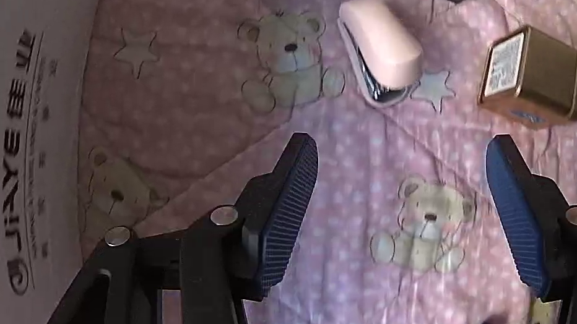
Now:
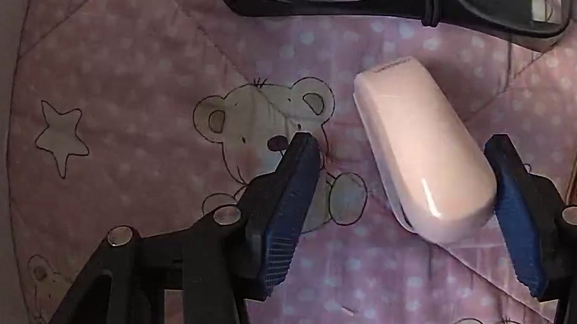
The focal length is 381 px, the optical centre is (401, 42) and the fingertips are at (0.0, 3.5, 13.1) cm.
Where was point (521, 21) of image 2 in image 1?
out of view
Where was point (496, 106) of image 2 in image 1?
[424, 32]
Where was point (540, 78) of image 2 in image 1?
[454, 18]
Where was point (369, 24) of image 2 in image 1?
out of view
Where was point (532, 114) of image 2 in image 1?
[448, 39]
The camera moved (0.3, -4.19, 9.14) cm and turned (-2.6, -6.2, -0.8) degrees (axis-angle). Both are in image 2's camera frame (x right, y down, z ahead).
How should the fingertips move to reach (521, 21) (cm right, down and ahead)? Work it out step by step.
Match in image 1: out of view, so can't triangulate
Depth ≈ 14.8 cm
Right of the camera ≈ 4.9 cm
Down from the camera ≈ -0.9 cm
Offset = (right, down, depth) - fingertips = (4.9, -0.9, 14.8) - (0.0, 3.5, 13.1) = (4.9, -4.4, 1.7) cm
Is that point where the fingertips would close? no
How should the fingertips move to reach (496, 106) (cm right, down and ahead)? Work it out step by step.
Match in image 1: (424, 32)
Lens distortion: small
Corrected for the turn = (424, 32) rotated by (2.6, 6.2, 0.8) degrees = (466, 15)
Shift in y = 15 - 106 = -91 px
Pixels from centre = 15 - 42 = -27 px
Depth = (focal length × move down - pixels from centre × move ahead) / shift = (381 × (-4.19) - (-27) × 9.14) / (-91) = (-1596.39 - (-246.78)) / (-91) = -1349.61 / (-91) = 14.8 cm
Right of the camera = (x - centre x) × depth / focal length = (496 - 401) × 14.8 / 381 = 3.7 cm
Down from the camera = (y - centre y) × depth / focal length = (106 - 42) × 14.8 / 381 = 2.5 cm
Offset = (right, down, depth) - fingertips = (3.7, 2.5, 14.8) - (0.0, 3.5, 13.1) = (3.7, -1.0, 1.7) cm
Is that point where the fingertips would close? no
